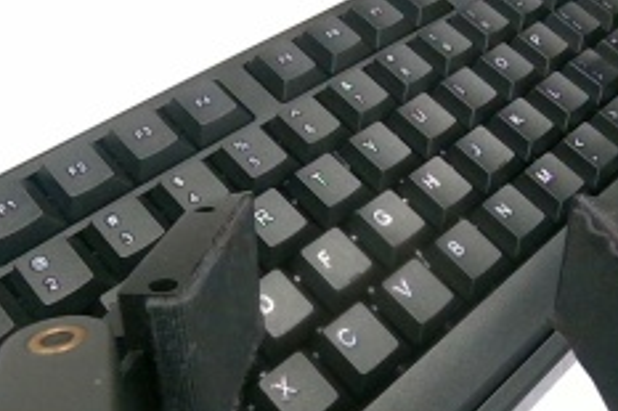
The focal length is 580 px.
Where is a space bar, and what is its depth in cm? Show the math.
Location: (444, 388)
Edge pixels: (448, 333), (499, 383)
Apparent span = sqrt((499 - 448)^2 + (383 - 333)^2) = 71 px
True span: about 1.7 cm
Distance from the camera = focal length * true span / apparent span = 580 * 1.7 / 71 = 13.9 cm
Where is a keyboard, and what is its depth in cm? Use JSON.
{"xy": [510, 91], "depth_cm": 17.8}
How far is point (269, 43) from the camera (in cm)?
17.6
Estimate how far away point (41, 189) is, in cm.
14.4
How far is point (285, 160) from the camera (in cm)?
15.2
